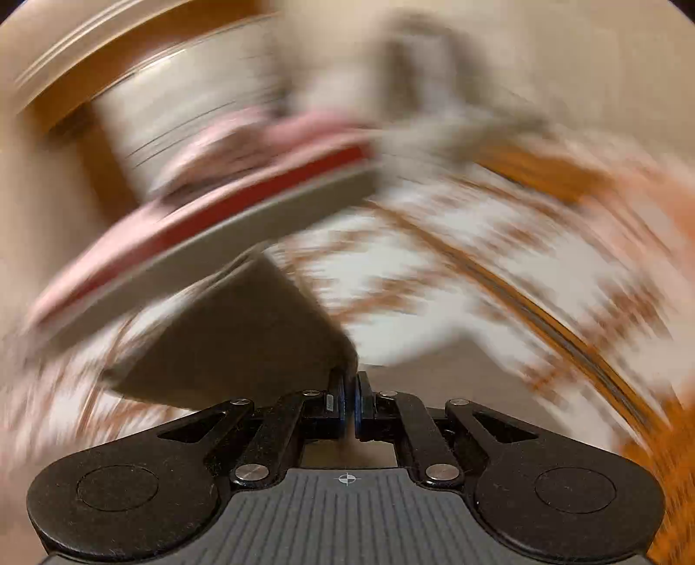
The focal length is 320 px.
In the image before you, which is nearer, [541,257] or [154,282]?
[541,257]

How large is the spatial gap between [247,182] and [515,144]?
86.8cm

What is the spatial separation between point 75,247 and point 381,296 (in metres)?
4.197

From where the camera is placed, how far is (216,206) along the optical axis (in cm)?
105.5

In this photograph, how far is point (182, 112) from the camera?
9.263 ft

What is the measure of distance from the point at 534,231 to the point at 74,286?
150.7 centimetres

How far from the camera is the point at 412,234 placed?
0.438 metres

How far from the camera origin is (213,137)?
1.068m

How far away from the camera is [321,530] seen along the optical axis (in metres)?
0.043

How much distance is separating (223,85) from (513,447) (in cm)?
393.0

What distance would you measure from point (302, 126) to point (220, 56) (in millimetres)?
2740

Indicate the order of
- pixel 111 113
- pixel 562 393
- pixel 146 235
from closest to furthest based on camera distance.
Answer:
pixel 562 393 < pixel 146 235 < pixel 111 113

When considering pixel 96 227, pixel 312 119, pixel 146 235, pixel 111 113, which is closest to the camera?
pixel 146 235

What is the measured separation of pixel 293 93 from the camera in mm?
3038

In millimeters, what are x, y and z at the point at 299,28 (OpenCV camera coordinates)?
(-455, -2589, 2229)

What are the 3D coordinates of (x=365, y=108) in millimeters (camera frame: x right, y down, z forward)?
(74, -790, 1153)

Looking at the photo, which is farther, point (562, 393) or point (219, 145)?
point (219, 145)

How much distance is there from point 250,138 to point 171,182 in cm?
37.1

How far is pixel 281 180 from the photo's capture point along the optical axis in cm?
108.5

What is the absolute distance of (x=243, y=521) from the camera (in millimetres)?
43

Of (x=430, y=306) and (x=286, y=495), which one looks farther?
(x=430, y=306)

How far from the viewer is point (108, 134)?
264.5 cm

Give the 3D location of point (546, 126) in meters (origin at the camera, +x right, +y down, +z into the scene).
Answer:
(0.569, -0.504, 0.698)
